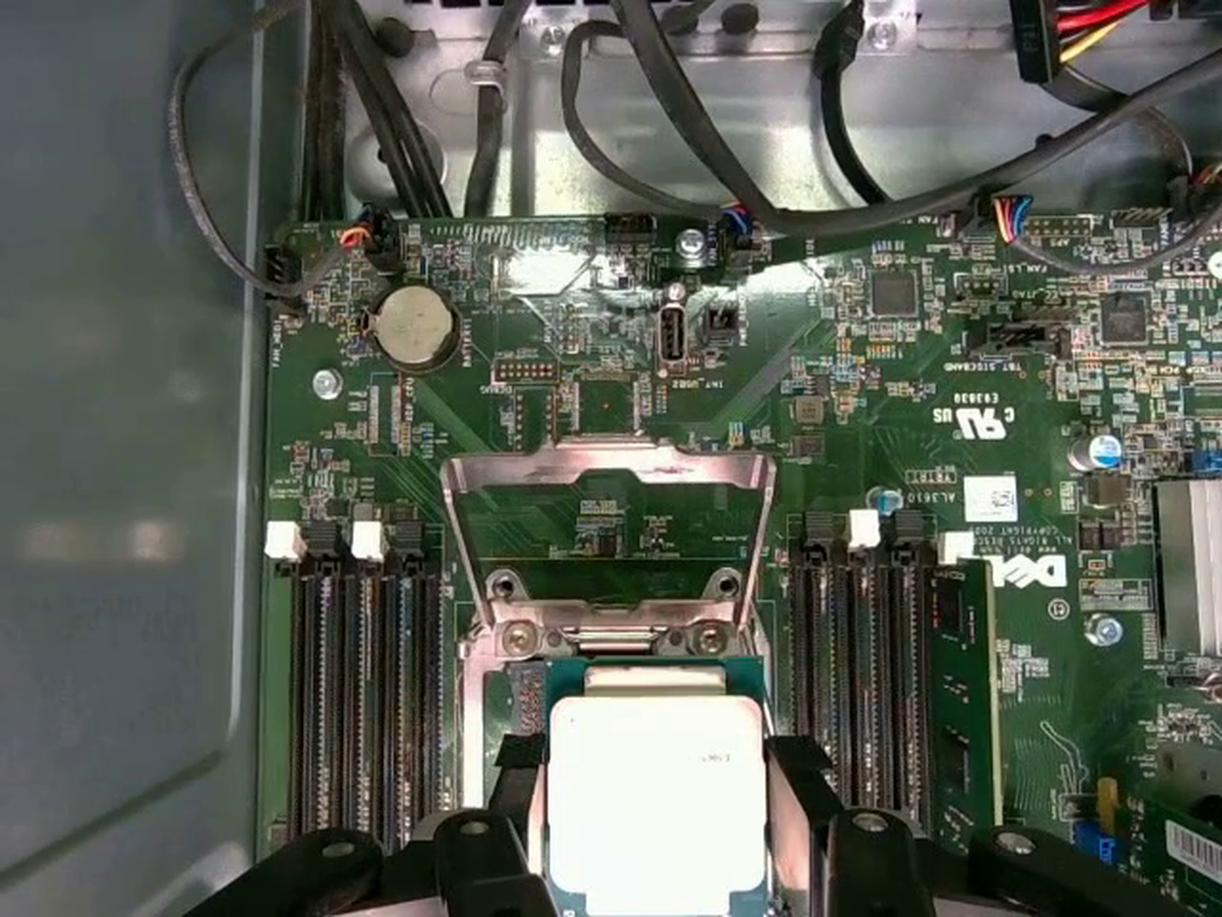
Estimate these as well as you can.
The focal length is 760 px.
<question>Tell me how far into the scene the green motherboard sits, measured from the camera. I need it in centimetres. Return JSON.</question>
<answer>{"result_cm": 19.0}</answer>
